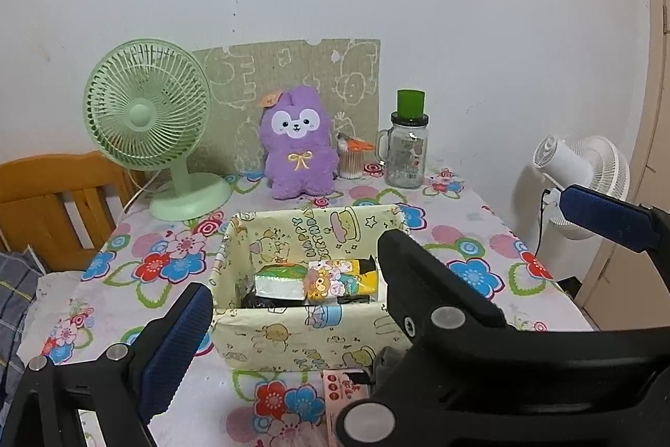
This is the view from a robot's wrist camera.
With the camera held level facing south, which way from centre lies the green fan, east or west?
east
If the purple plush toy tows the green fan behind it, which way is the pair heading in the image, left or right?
right
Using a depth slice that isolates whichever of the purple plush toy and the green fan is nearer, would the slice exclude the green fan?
no
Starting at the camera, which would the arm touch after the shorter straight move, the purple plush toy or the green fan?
the green fan
